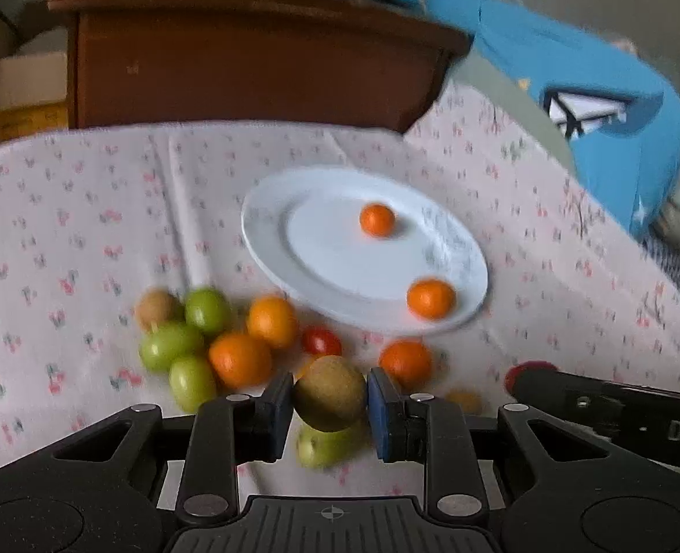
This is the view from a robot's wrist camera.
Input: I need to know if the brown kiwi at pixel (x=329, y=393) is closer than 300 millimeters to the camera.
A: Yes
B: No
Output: A
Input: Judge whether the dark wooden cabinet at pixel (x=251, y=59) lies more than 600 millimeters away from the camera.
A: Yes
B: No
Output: B
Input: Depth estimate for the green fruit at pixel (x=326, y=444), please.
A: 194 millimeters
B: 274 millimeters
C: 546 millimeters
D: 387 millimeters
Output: A
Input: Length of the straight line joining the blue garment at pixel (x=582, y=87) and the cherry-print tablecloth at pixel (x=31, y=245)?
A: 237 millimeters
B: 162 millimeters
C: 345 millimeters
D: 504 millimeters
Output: D
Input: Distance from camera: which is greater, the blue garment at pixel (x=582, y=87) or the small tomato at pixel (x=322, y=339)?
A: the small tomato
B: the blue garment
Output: B
